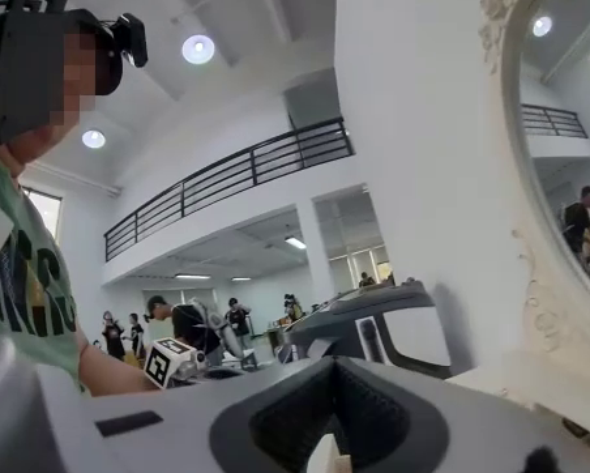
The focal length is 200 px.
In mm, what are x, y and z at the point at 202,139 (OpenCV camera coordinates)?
(-1932, -2006, 3896)

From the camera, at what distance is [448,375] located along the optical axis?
532 millimetres

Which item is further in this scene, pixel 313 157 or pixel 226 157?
pixel 226 157

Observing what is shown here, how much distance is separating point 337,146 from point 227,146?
204.5 centimetres

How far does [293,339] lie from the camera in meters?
0.777

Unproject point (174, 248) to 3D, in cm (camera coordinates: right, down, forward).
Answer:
(-210.3, 17.2, 329.1)

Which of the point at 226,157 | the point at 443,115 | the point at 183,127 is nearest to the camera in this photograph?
the point at 443,115

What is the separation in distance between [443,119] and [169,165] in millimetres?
4865

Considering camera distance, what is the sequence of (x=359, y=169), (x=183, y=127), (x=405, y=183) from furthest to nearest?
1. (x=183, y=127)
2. (x=359, y=169)
3. (x=405, y=183)

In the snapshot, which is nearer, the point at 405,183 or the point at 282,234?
the point at 405,183

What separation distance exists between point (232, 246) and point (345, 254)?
127.02 inches

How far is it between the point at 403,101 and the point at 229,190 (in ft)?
10.269

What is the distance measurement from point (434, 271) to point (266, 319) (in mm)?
4581

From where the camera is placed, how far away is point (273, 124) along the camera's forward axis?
3.555 meters

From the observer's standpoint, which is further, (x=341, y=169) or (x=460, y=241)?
(x=341, y=169)

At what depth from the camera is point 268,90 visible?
3.796 m

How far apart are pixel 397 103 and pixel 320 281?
2.016 m

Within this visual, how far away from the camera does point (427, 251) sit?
37.30 inches

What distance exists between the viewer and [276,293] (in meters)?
4.873

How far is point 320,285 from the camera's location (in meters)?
2.380

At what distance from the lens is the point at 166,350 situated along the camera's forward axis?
28.1cm

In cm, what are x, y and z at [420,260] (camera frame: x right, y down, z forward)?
(80.7, 14.3, 109.6)

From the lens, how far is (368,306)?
70.3 cm
